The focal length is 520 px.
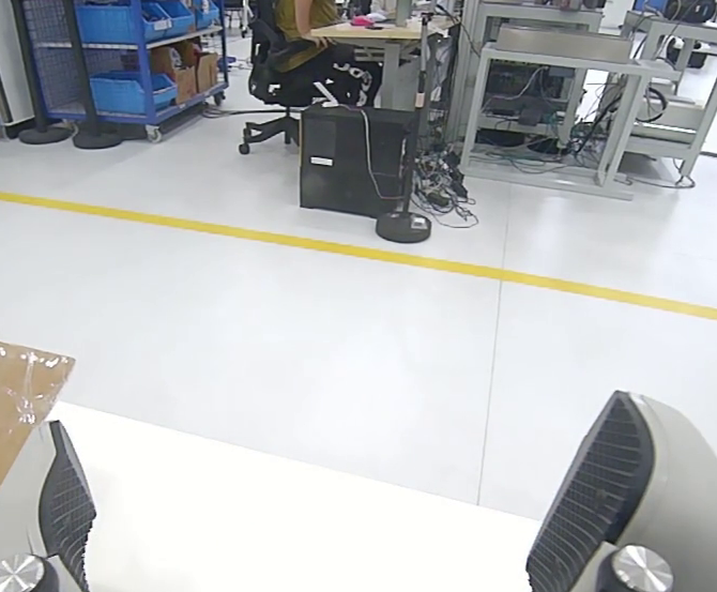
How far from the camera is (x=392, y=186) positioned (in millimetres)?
2494

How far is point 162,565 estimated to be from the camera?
35.2 cm

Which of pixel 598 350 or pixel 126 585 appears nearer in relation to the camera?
pixel 126 585

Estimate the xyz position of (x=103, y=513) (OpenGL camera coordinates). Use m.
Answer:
(-0.207, -0.178, -0.386)

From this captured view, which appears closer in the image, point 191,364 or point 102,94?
point 191,364

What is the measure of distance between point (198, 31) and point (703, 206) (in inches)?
129.93

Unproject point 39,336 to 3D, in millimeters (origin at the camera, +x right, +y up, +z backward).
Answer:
(-1044, -141, -1597)

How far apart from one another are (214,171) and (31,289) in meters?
1.29

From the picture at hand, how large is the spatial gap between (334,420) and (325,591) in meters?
1.03

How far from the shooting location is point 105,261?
2.01 metres

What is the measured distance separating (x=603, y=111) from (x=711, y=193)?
30.35 inches

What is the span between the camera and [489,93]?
355.3 cm

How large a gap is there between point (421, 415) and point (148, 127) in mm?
2740

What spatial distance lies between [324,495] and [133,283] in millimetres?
1696

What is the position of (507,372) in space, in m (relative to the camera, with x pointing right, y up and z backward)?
(0.439, -0.245, -1.572)

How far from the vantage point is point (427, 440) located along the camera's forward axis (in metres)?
1.32

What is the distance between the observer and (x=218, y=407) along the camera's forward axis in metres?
1.38

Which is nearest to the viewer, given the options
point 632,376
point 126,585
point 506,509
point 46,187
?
point 126,585

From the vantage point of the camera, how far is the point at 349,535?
1.268ft

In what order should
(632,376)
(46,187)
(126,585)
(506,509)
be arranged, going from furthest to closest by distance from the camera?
(46,187), (632,376), (506,509), (126,585)

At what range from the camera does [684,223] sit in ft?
8.49

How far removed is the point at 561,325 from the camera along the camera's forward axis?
179.9 cm

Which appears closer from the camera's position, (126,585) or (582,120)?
(126,585)
